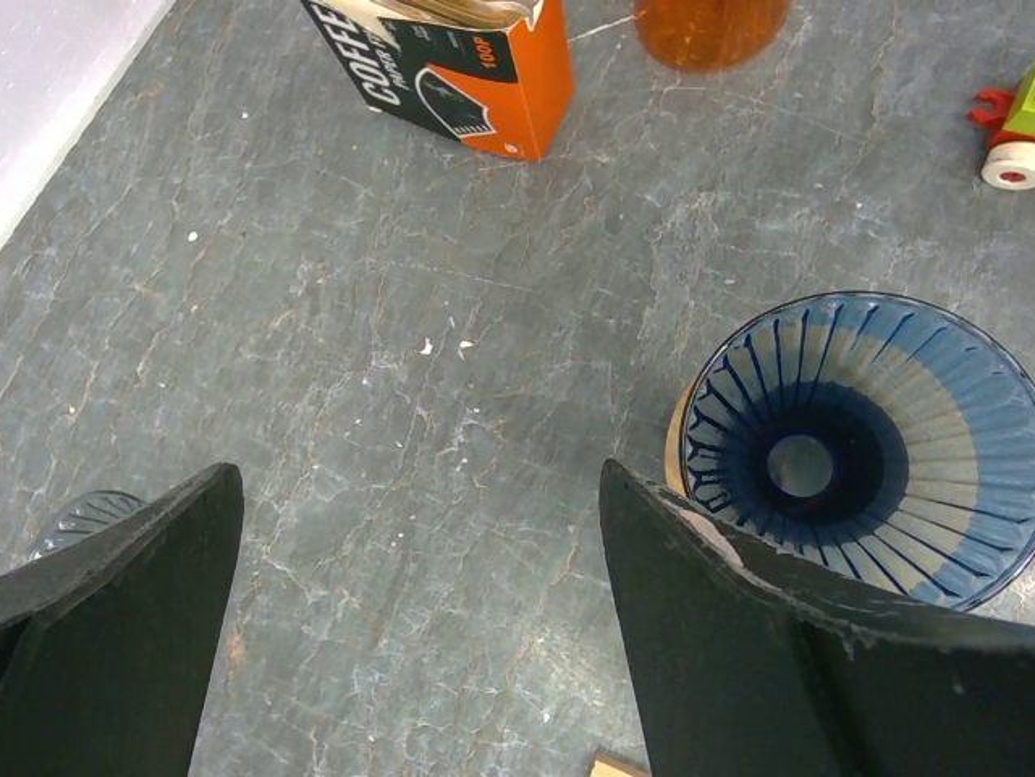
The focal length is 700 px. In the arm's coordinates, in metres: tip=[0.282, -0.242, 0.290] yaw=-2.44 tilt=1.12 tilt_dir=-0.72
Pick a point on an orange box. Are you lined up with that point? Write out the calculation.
Orange box: at (469, 81)
Going straight down, the gripper lands at: (563, 517)
Offset right in the image ≈ -0.027 m
Offset up in the image ≈ 0.228 m
Image right, in the arm's axes = (cos(yaw), sin(yaw)) = (cos(-2.44), sin(-2.44)) = (-0.764, -0.645)
Image up, in the arm's axes = (-sin(yaw), cos(yaw)) = (0.645, -0.764)
Move = offset right × image right + offset up × image up = -0.027 × (-0.764, -0.645) + 0.228 × (0.645, -0.764) = (0.168, -0.157) m
Goal = tip + move = (0.282, -0.242) + (0.168, -0.157) = (0.450, -0.399) m
Length of the move = √(0.168² + (-0.157)²) = 0.230 m
Lined up (within 0.02 m)? 0.230 ≥ 0.02, so no
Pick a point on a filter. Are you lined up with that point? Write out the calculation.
Filter: at (866, 436)
Going straight down, the gripper lands at: (563, 517)
Offset right in the image ≈ 0.123 m
Offset up in the image ≈ 0.022 m
Image right, in the arm's axes = (cos(yaw), sin(yaw)) = (cos(-2.44), sin(-2.44)) = (-0.764, -0.645)
Image up, in the arm's axes = (-sin(yaw), cos(yaw)) = (0.645, -0.764)
Move = offset right × image right + offset up × image up = 0.123 × (-0.764, -0.645) + 0.022 × (0.645, -0.764) = (-0.080, -0.096) m
Goal = tip + move = (0.282, -0.242) + (-0.080, -0.096) = (0.202, -0.338) m
Length of the move = √((-0.080)² + (-0.096)²) = 0.125 m
Lined up (within 0.02 m)? 0.125 ≥ 0.02, so no
